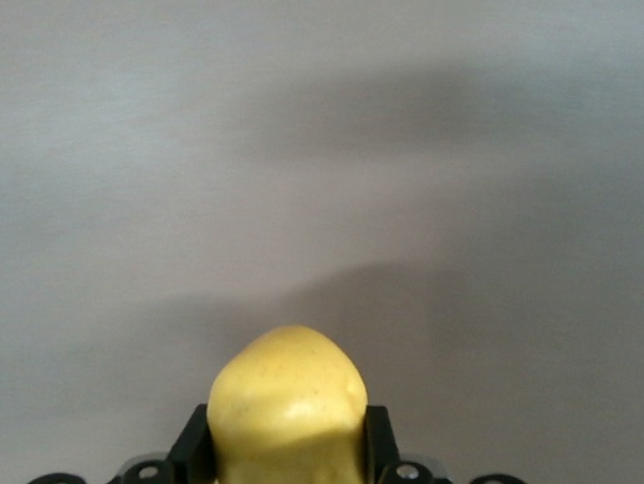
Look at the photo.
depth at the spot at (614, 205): 8.0 in
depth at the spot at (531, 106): 7.6 in
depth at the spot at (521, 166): 7.8 in
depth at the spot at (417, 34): 7.4 in
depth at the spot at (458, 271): 8.2 in
